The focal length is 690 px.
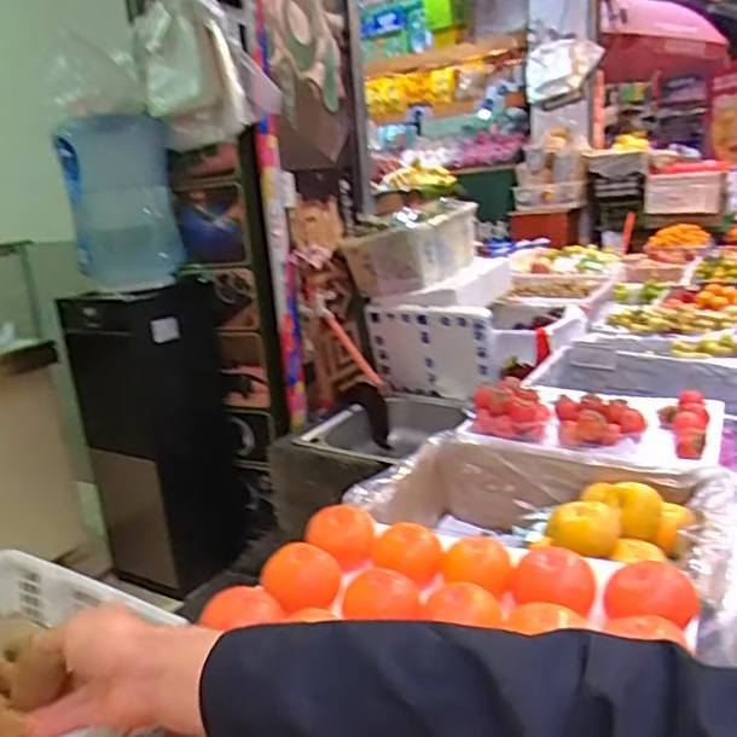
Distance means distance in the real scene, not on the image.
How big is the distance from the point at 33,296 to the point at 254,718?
1686mm

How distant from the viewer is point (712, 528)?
810 mm

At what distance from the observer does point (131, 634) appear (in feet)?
1.457

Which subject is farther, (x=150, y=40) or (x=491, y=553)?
(x=150, y=40)

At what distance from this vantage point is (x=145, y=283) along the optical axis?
5.703 feet

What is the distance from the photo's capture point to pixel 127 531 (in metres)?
1.706

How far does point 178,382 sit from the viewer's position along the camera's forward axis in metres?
1.680

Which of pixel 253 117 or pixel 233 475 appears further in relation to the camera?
pixel 233 475

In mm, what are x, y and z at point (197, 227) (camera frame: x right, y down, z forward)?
(-420, -346, 1697)

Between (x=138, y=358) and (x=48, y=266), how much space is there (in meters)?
0.404

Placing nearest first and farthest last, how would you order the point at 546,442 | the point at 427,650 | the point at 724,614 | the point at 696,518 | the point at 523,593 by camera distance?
the point at 427,650 < the point at 523,593 < the point at 724,614 < the point at 696,518 < the point at 546,442

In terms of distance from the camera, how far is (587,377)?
5.150 feet

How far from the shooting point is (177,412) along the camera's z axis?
1.689m

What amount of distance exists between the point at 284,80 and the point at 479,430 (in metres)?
1.132

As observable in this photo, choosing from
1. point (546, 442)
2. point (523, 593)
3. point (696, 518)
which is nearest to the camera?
point (523, 593)

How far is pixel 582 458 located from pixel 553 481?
0.187ft

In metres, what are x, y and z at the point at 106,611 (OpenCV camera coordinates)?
(-0.174, 0.162, 0.459)

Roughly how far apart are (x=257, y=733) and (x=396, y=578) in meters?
0.287

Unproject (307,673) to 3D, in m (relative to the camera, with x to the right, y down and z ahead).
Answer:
(-0.032, 0.162, 0.366)

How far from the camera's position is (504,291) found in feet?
6.220

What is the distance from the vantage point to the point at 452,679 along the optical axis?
32.4 cm

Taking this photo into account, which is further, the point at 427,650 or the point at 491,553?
the point at 491,553

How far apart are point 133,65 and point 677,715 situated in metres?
1.771
